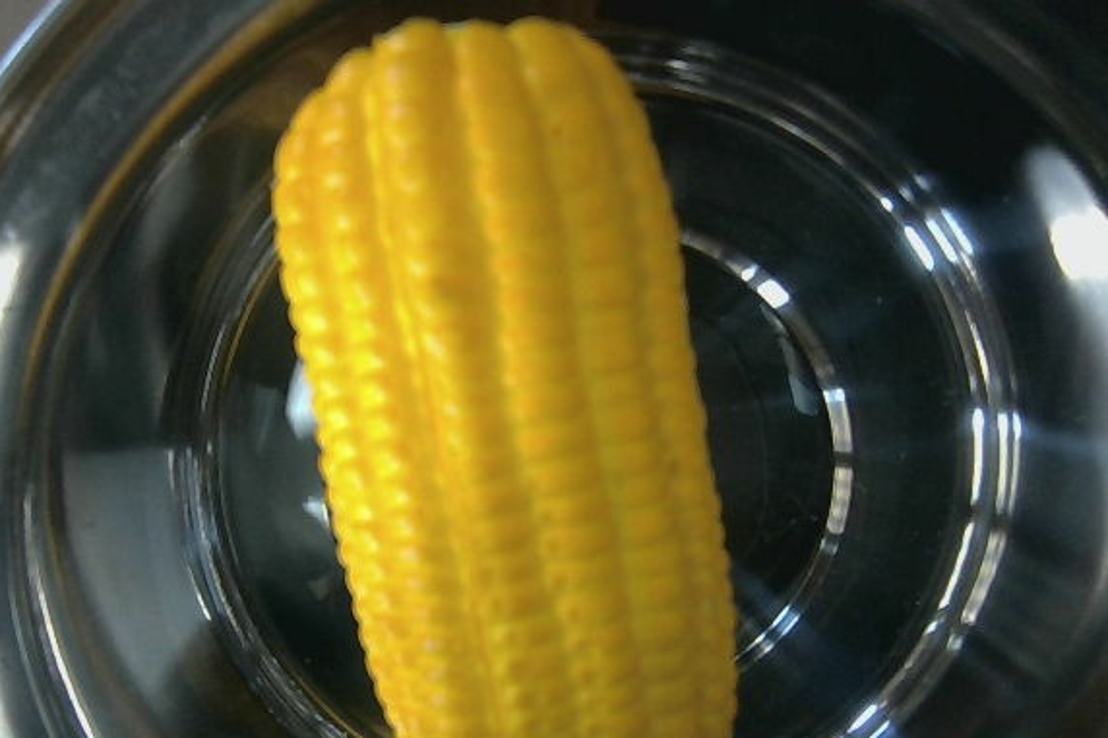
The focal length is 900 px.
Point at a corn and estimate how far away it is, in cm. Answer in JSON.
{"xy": [477, 231], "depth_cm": 9.2}
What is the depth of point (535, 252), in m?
0.094
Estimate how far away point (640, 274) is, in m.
0.100
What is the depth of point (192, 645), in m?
0.198
